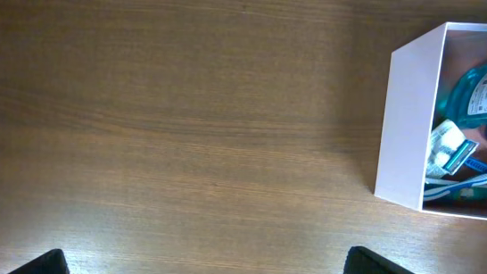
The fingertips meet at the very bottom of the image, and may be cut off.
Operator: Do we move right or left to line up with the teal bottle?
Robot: right
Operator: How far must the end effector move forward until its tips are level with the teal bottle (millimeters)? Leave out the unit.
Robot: 257
